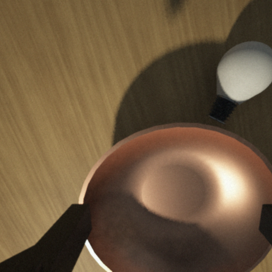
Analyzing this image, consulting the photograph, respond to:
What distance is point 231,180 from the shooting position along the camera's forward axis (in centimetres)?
13.9

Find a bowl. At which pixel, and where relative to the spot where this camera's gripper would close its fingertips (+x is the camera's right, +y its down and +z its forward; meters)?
[180, 201], offset (0.025, 0.027, 0.083)

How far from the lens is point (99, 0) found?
12.6 centimetres

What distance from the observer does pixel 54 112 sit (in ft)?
0.496

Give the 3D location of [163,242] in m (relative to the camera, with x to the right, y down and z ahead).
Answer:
(0.027, 0.106, 0.164)

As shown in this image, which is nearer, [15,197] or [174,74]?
[174,74]

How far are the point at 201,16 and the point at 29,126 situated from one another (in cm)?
16.8

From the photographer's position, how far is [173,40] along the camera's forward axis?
12.7cm

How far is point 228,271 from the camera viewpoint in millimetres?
137

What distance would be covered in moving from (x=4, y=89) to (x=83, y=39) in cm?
8.0

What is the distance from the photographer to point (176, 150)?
143 millimetres

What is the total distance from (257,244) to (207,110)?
11.6 cm

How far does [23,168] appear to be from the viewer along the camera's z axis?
0.553 ft

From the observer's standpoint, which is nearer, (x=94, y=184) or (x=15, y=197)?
(x=94, y=184)

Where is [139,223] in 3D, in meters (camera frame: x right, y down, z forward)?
(0.004, 0.087, 0.165)

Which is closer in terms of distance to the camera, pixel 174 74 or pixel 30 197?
pixel 174 74

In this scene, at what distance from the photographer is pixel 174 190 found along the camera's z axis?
0.511ft

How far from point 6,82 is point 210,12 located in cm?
17.2

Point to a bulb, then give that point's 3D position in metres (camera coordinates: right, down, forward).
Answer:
(242, 77), at (0.066, -0.036, 0.098)
